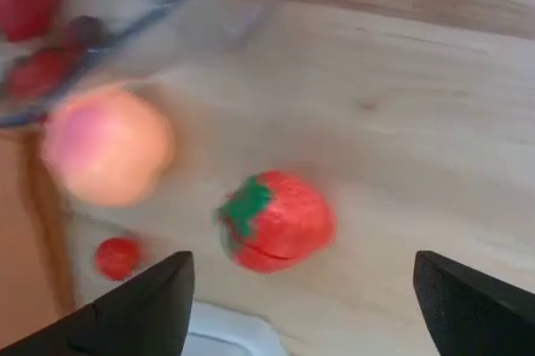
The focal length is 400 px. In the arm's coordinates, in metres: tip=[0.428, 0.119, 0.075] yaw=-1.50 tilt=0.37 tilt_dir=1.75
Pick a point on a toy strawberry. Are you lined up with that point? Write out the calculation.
Toy strawberry: at (275, 214)
Spot straight below the gripper: (365, 179)
Offset right in the picture ≈ -0.027 m
Offset up in the picture ≈ -0.005 m
Picture right, in the arm's axes = (cos(yaw), sin(yaw)) = (cos(-1.50), sin(-1.50)) = (0.071, -0.997)
Picture up, in the arm's axes = (-sin(yaw), cos(yaw)) = (0.997, 0.071)
Move = offset right * picture right + offset up * picture up = -0.027 * (0.071, -0.997) + (-0.005) * (0.997, 0.071) = (-0.007, 0.027) m
New position = tip + move = (0.428, 0.119) + (-0.007, 0.027) = (0.421, 0.146) m
Length of the move = sqrt((-0.007)^2 + 0.027^2) = 0.028 m
Lined up (within 0.02 m)? 0.028 >= 0.02, so no
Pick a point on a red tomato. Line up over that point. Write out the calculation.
Red tomato: at (22, 6)
Spot straight below the gripper: (365, 179)
Offset right in the picture ≈ -0.157 m
Offset up in the picture ≈ 0.071 m
Picture right, in the arm's axes = (cos(yaw), sin(yaw)) = (cos(-1.50), sin(-1.50)) = (0.071, -0.997)
Picture up, in the arm's axes = (-sin(yaw), cos(yaw)) = (0.997, 0.071)
Move = offset right * picture right + offset up * picture up = -0.157 * (0.071, -0.997) + 0.071 * (0.997, 0.071) = (0.060, 0.162) m
New position = tip + move = (0.428, 0.119) + (0.060, 0.162) = (0.488, 0.281) m
Length of the move = sqrt(0.060^2 + 0.162^2) = 0.173 m
Lined up before the move (within 0.02 m)? 0.173 >= 0.02, so no
